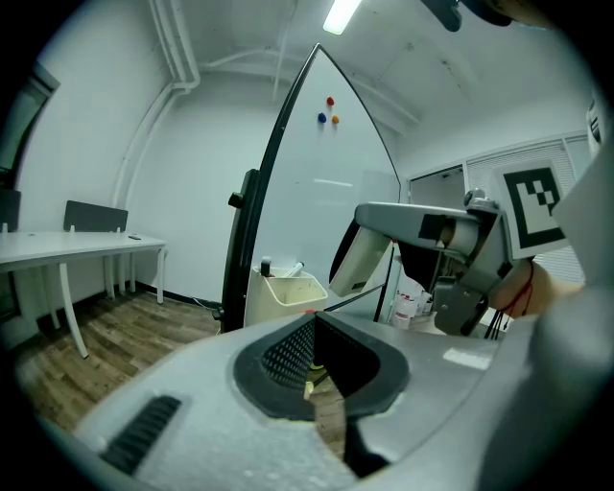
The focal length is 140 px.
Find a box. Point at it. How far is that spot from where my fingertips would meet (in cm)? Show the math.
Where the fingertips would meet: at (319, 310), depth: about 11.0 cm
Box: at (287, 287), depth: about 25.2 cm
Forward = object depth - fingertip depth = 25.2 - 11.0 = 14.2 cm
Right of the fingertips: about -4.8 cm
Down from the fingertips: about 2.4 cm
Total distance = sqrt(forward^2 + right^2 + down^2) = sqrt(14.2^2 + (-4.8)^2 + 2.4^2) = 15.2 cm
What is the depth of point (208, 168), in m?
1.43
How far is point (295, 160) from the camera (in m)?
0.29
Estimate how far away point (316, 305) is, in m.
0.23
